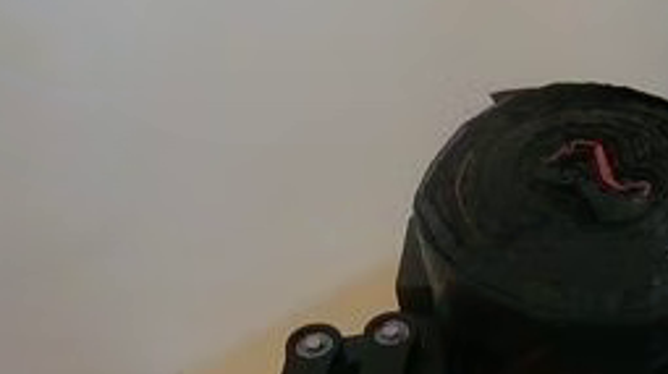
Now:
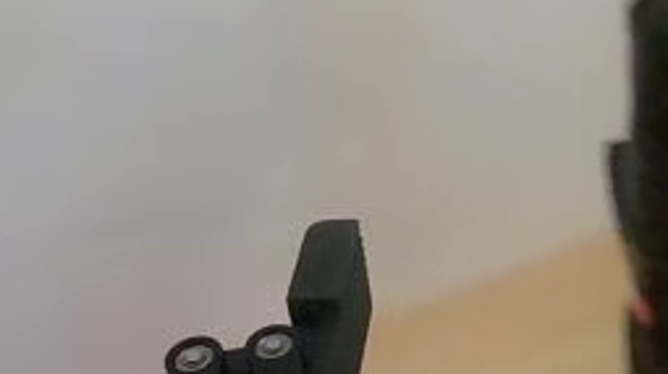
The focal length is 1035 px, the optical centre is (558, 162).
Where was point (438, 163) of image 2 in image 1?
[322, 149]
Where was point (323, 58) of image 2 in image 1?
[163, 60]
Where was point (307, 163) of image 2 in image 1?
[166, 174]
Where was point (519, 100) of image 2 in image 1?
[404, 69]
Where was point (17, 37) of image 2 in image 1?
out of view
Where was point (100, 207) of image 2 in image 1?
out of view
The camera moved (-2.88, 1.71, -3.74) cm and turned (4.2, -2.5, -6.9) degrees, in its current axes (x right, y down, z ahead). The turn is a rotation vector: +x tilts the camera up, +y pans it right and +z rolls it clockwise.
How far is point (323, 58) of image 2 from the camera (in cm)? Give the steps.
In image 1: (163, 60)
Lens distortion: small
Corrected for the turn = (163, 60) rotated by (-4.2, 2.5, 6.9) degrees = (226, 94)
Disparity in x = 226 - 323 = -97 px
Pixels from centre = 226 - 558 = -332 px
Depth = (focal length * move right - pixels from centre * move ahead) / disparity = (1035 * (-2.88) - (-332) * (-3.74)) / (-97) = (-2980.8 - 1241.68) / (-97) = -4222.48 / (-97) = 43.5 cm
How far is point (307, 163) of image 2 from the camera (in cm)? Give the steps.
In image 1: (166, 174)
Lens distortion: small
Corrected for the turn = (166, 174) rotated by (-4.2, 2.5, 6.9) degrees = (213, 205)
Disparity in x = 213 - 307 = -94 px
Pixels from centre = 213 - 558 = -345 px
Depth = (focal length * move right - pixels from centre * move ahead) / disparity = (1035 * (-2.88) - (-345) * (-3.74)) / (-94) = (-2980.8 - 1290.3) / (-94) = -4271.1 / (-94) = 45.4 cm
